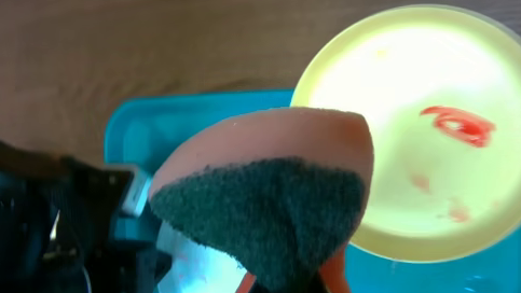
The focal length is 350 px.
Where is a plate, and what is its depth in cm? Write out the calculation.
Position in the image: (426, 67)
Edge pixels: (386, 11), (489, 244)
Apparent size = √((489 - 386)² + (244 - 11)²) = 255 px
Actual size ≈ 18.6 cm
Distance from the camera = focal length · actual size / apparent size = 350 · 18.6 / 255 = 25.5 cm
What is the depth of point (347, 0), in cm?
29.5
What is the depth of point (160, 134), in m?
0.37
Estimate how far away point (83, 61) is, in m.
0.41
